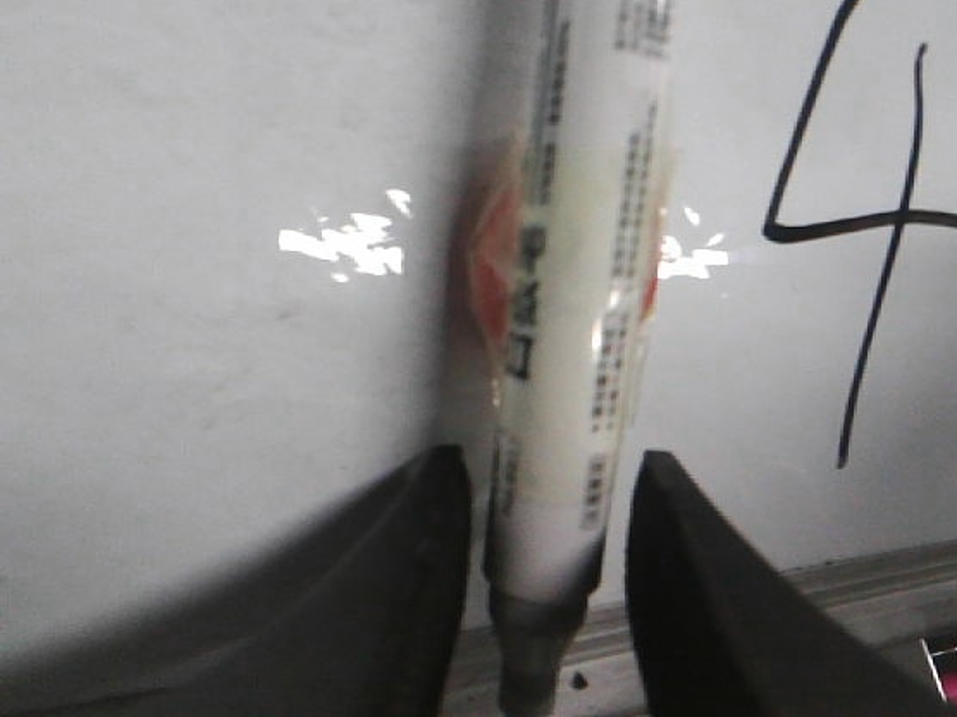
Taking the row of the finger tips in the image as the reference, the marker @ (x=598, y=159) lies above it.
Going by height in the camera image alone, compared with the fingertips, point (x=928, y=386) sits higher.
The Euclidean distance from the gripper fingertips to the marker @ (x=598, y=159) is 49 mm.
